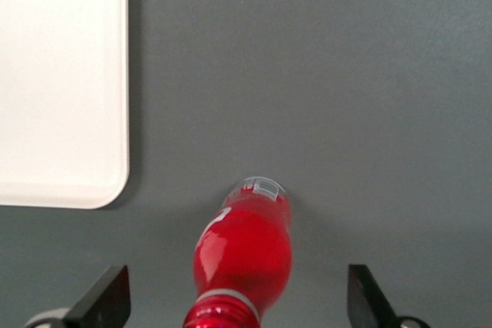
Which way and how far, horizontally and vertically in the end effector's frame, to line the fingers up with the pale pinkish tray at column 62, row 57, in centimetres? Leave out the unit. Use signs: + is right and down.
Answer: [-14.8, -10.4]
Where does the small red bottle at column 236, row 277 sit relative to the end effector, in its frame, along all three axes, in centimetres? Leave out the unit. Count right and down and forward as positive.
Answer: [0.0, 0.8, 1.0]
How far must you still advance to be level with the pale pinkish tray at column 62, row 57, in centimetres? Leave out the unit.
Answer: 15.5
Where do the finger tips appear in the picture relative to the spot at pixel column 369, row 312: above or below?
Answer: above
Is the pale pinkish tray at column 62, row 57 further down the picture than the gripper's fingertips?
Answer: no
